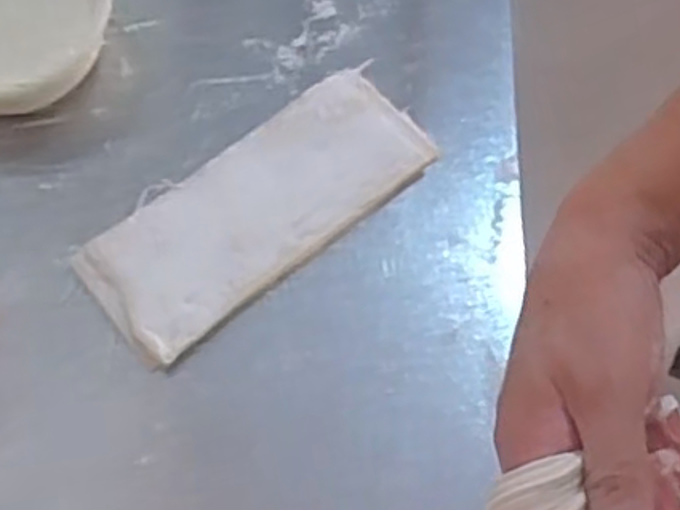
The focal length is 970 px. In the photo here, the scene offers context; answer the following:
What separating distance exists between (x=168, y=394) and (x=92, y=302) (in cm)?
10.4

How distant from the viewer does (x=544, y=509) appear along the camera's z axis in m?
0.351

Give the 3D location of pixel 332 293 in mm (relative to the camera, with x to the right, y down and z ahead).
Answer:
(-5, 31, 781)

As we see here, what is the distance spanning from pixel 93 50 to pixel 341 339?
36.5cm

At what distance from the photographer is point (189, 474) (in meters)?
0.725

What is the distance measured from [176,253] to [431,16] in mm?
330

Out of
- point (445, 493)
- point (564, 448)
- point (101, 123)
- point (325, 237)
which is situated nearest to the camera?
point (564, 448)

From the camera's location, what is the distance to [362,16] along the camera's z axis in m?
0.917

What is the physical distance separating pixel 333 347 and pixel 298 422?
2.55 inches

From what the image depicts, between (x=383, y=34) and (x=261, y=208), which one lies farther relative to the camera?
(x=383, y=34)

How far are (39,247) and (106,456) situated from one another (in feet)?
0.661

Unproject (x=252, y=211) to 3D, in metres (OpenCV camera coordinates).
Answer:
(-0.070, -0.035, 0.801)

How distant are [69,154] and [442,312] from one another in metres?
0.361

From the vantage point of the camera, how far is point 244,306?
77.9 centimetres

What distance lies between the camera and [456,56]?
2.926 feet

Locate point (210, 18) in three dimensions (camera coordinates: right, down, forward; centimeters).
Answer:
(-12.0, -22.2, 93.1)

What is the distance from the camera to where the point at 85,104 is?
2.934ft

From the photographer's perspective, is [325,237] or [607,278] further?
[325,237]

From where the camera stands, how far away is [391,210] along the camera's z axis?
2.666 feet

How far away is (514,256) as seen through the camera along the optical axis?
78.8cm

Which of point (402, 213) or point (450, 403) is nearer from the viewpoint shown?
point (450, 403)

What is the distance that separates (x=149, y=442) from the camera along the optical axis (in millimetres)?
739

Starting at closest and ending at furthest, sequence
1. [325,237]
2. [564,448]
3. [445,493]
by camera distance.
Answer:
[564,448]
[445,493]
[325,237]
